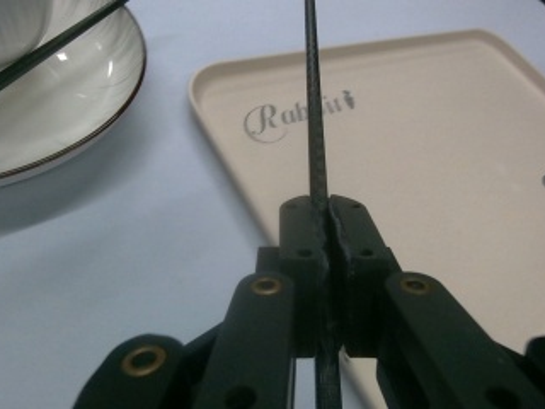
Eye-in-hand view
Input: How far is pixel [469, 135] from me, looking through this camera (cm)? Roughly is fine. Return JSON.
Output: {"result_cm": 31}
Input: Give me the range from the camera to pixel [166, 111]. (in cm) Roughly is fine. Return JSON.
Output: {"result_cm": 24}
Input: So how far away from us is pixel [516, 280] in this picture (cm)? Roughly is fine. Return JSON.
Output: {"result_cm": 24}
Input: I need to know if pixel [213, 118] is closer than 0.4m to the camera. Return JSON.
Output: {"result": true}
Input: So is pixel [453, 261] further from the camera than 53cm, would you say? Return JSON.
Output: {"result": false}
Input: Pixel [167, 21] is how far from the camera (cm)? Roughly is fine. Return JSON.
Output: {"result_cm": 28}
